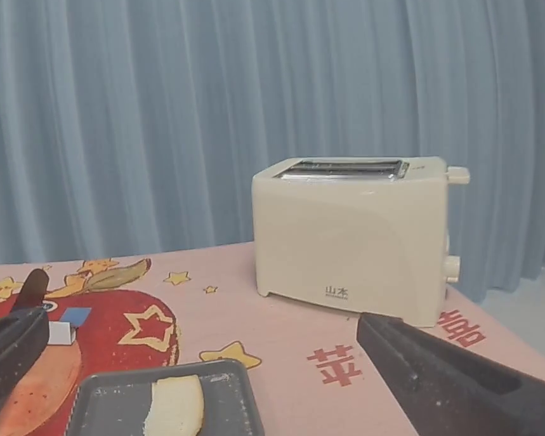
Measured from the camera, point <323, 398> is 28.4 cm away.
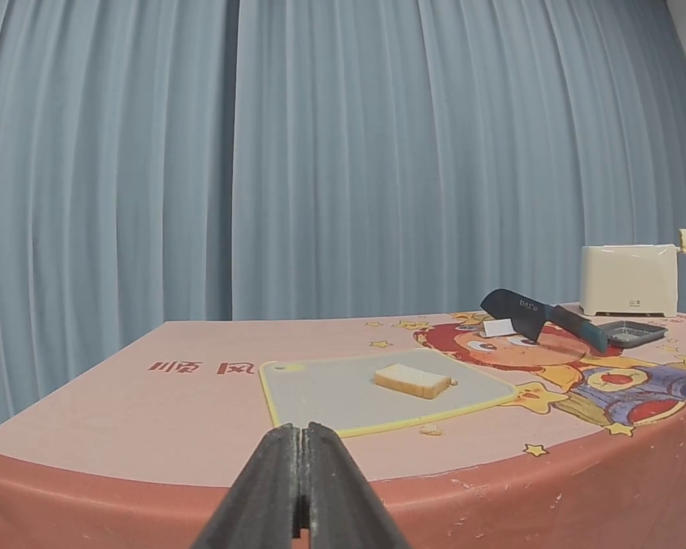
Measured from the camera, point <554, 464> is 21.3 cm away.
